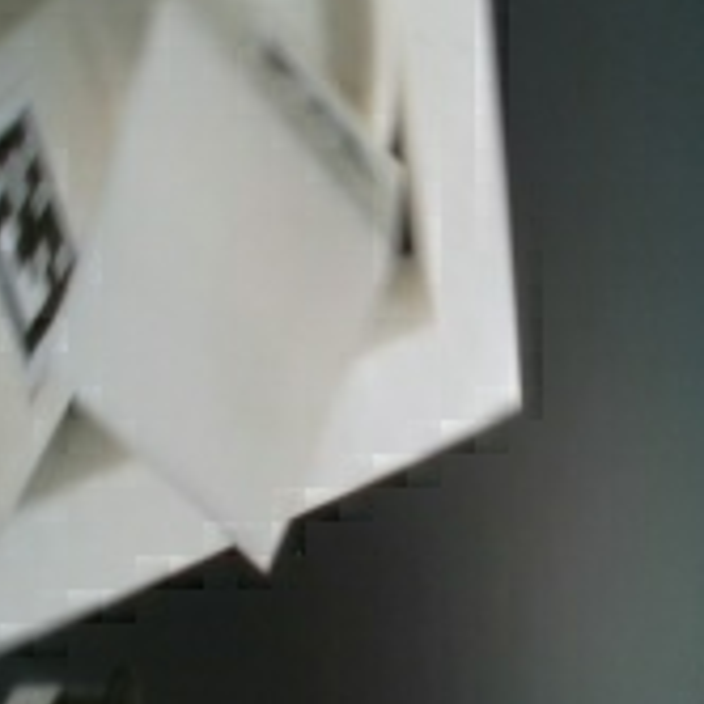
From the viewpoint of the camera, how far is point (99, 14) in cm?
16.1

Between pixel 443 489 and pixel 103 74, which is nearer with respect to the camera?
pixel 103 74

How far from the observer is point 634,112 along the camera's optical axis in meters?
0.189

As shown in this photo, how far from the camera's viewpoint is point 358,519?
0.680ft

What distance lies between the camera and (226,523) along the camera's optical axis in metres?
0.100

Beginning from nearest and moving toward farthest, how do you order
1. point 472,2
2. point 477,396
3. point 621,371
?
point 472,2
point 477,396
point 621,371

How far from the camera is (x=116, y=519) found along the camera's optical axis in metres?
0.167

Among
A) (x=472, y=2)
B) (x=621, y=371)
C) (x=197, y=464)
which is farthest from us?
(x=621, y=371)

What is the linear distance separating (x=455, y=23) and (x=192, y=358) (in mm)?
83

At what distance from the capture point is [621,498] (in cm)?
21.7

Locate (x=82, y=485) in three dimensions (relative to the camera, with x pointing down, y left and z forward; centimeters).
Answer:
(1.8, 6.5, 16.4)

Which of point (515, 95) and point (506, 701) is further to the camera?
point (506, 701)

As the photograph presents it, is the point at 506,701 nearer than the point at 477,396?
No

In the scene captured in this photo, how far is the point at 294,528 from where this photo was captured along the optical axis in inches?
8.11

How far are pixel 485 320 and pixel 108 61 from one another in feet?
0.319

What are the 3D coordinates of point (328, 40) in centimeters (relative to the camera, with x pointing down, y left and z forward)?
(-4.3, 0.6, 16.6)

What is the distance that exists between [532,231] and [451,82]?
5.3 centimetres

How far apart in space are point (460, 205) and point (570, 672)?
0.121m

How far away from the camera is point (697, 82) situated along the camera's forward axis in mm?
190

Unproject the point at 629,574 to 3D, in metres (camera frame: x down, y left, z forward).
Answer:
(0.043, -0.095, 0.224)

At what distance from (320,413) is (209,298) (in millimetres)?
18

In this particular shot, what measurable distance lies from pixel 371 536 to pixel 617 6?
0.367ft

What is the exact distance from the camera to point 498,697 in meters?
0.229
